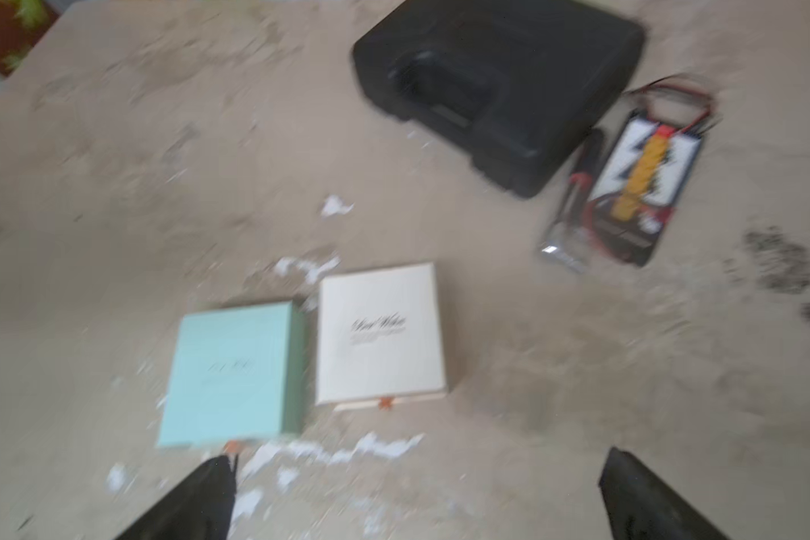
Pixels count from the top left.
Lining the jaws up with the black carry case near 496,61 requires a translation of 7.0 centimeters right and 8.3 centimeters up.
The fingertips would come level with the black carry case near 496,61 after a forward move of 32.8 centimeters.
